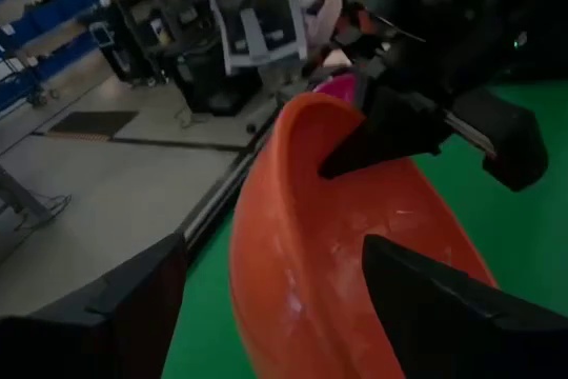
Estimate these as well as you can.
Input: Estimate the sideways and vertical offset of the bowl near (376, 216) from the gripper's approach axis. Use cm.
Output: 8.1 cm to the right and 4.6 cm down
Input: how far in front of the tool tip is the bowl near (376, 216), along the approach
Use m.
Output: 0.133 m
